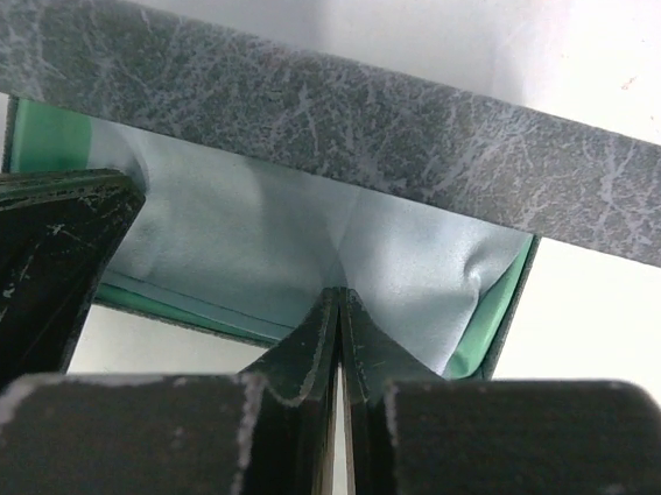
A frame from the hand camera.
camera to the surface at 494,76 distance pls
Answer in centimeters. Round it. Looks like 14 centimeters.
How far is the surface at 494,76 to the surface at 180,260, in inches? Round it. Estimated: 5 inches.
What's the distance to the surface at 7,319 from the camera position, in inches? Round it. 4 inches from the camera.
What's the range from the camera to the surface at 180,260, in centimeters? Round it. It's roughly 16 centimeters from the lens.
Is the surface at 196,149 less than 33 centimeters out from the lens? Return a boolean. True
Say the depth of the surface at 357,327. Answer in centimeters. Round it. Roughly 11 centimeters.
